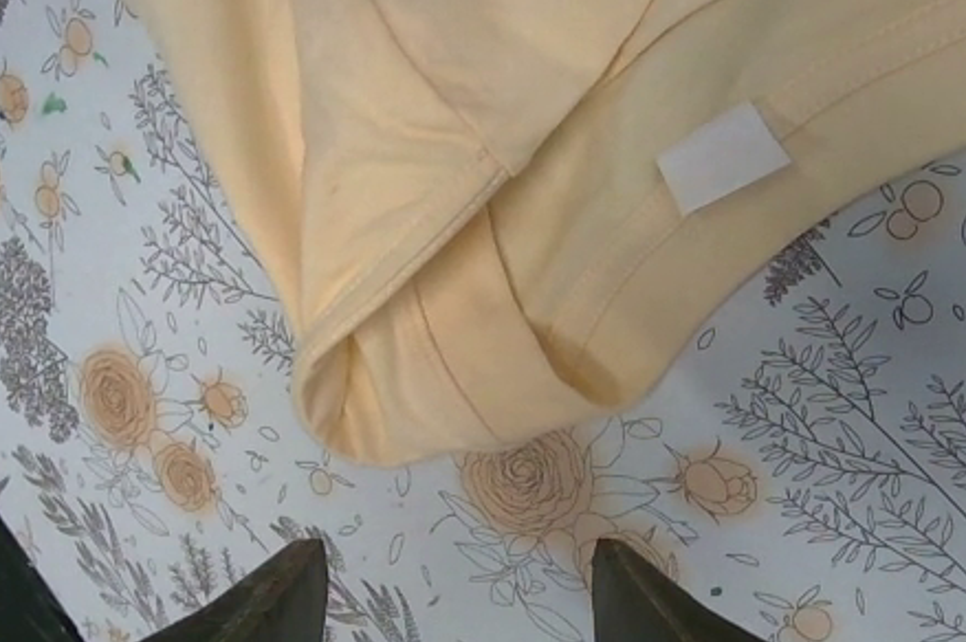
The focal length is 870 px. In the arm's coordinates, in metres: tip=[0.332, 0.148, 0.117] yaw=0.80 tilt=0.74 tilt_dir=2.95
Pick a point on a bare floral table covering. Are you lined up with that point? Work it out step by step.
Bare floral table covering: at (896, 462)
Going straight down, the gripper lands at: (633, 428)
Gap right in the image ≈ 0.066 m
Gap up in the image ≈ -0.002 m
Image right, in the arm's axes = (cos(yaw), sin(yaw)) = (cos(0.80), sin(0.80)) = (0.697, 0.717)
Image up, in the arm's axes = (-sin(yaw), cos(yaw)) = (-0.717, 0.697)
Move = gap right · image right + gap up · image up = 0.066 · (0.697, 0.717) + (-0.002) · (-0.717, 0.697) = (0.047, 0.046) m
New position = tip + move = (0.332, 0.148) + (0.047, 0.046) = (0.379, 0.194) m
Distance to move = √(0.047² + 0.046²) = 0.066 m
Lined up (within 0.02 m)? 0.066 ≥ 0.02, so no
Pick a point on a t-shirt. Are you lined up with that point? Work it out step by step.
T-shirt: at (436, 104)
Going straight down, the gripper lands at: (633, 428)
Gap right in the image ≈ -0.042 m
Gap up in the image ≈ 0.082 m
Image right, in the arm's axes = (cos(yaw), sin(yaw)) = (cos(0.80), sin(0.80)) = (0.697, 0.717)
Image up, in the arm's axes = (-sin(yaw), cos(yaw)) = (-0.717, 0.697)
Move = gap right · image right + gap up · image up = -0.042 · (0.697, 0.717) + 0.082 · (-0.717, 0.697) = (-0.088, 0.027) m
New position = tip + move = (0.332, 0.148) + (-0.088, 0.027) = (0.244, 0.175) m
Distance to move = √((-0.088)² + 0.027²) = 0.092 m
Lined up (within 0.02 m)? 0.092 ≥ 0.02, so no
